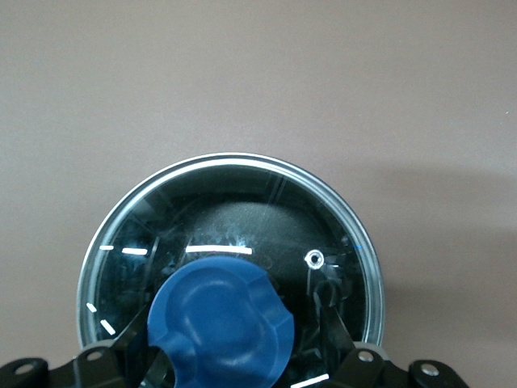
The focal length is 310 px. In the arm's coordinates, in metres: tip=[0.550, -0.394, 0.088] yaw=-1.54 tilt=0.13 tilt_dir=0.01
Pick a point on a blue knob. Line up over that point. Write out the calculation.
Blue knob: at (223, 319)
Where the gripper would land: (241, 315)
Error right in the picture: about -0.006 m
Error up in the picture: about 0.009 m
Picture right, in the arm's axes = (cos(yaw), sin(yaw)) = (cos(-1.54), sin(-1.54)) = (0.031, -1.000)
Picture up, in the arm's axes = (-sin(yaw), cos(yaw)) = (1.000, 0.031)
Move = error right * picture right + error up * picture up = -0.006 * (0.031, -1.000) + 0.009 * (1.000, 0.031) = (0.009, 0.006) m
New position = tip + move = (0.550, -0.394) + (0.009, 0.006) = (0.559, -0.388) m
Length of the move = sqrt(0.009^2 + 0.006^2) = 0.011 m
Already lined up (within 0.02 m)? 0.011 < 0.02, so yes
